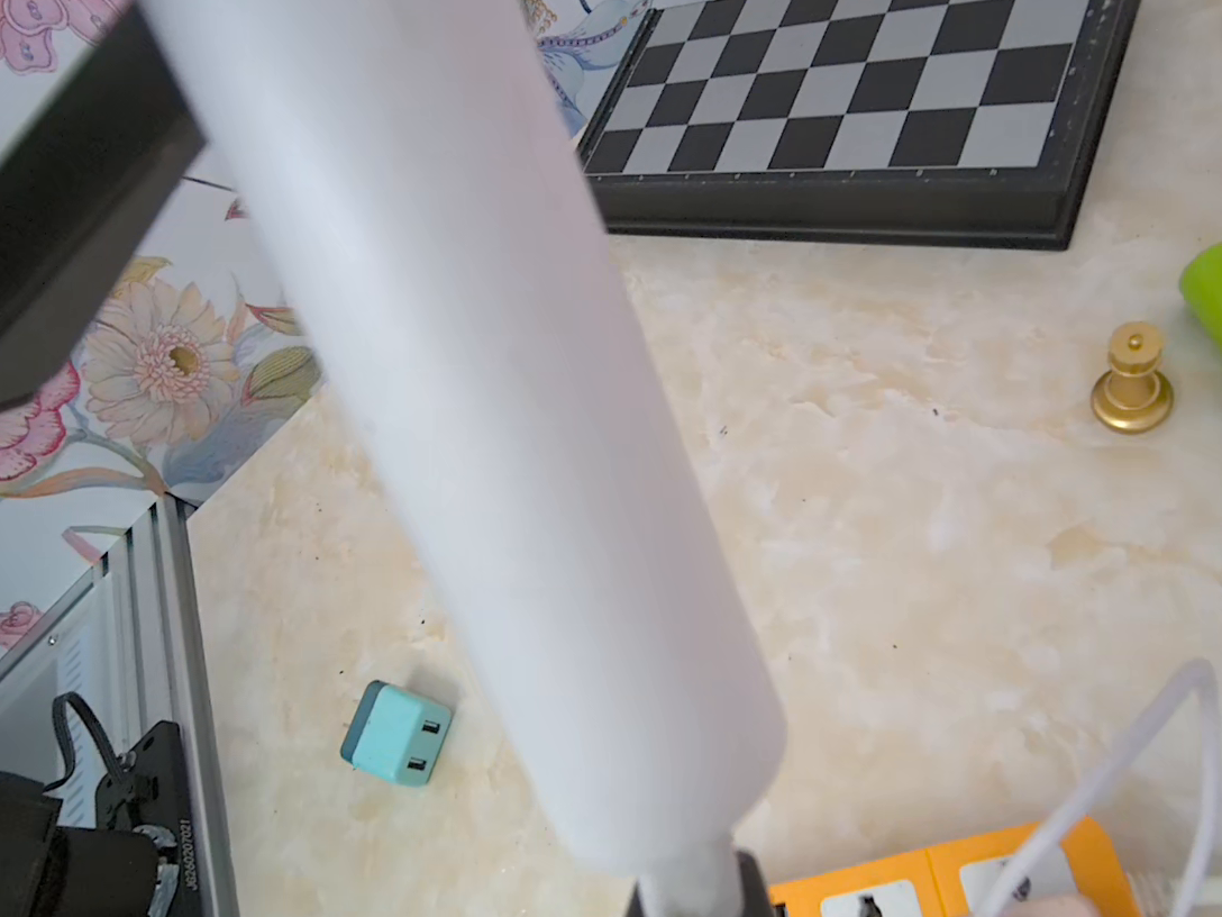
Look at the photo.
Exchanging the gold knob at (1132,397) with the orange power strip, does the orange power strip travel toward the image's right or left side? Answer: right
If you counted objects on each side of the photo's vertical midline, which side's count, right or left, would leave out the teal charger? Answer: right
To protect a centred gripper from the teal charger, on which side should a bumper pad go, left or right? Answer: left
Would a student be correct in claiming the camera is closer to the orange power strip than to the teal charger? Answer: yes
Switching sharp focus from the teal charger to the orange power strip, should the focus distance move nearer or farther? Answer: nearer
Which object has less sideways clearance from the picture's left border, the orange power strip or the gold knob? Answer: the orange power strip
